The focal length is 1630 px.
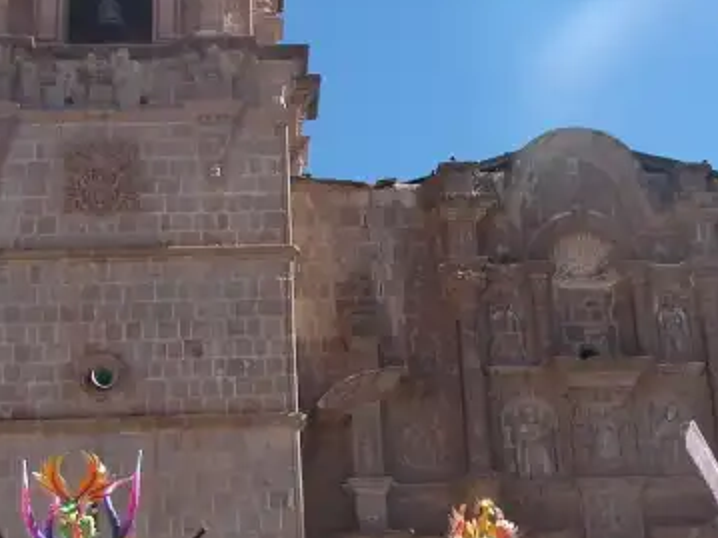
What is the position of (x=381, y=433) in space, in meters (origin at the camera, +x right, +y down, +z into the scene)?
(0.23, 1.72, 17.04)

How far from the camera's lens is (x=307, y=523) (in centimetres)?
1681

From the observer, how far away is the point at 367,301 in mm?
17949

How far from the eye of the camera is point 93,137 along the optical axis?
1797cm

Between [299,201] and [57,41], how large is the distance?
3198 millimetres

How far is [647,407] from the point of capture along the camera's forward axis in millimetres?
17509

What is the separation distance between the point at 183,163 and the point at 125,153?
2.09ft

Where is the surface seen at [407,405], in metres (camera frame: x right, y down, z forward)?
(0.51, 1.45, 17.38)

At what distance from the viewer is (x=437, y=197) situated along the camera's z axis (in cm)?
1823

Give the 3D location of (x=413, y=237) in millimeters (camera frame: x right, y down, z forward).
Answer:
(609, -359, 18309)

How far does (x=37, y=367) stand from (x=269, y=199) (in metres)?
2.97

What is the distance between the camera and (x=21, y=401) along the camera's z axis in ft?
54.5

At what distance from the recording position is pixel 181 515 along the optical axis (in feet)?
52.5

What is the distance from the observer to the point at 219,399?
16584mm

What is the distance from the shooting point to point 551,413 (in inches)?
687

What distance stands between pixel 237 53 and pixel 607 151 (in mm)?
4360

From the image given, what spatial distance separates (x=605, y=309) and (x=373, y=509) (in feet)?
11.9

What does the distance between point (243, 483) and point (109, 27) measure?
6.68 meters
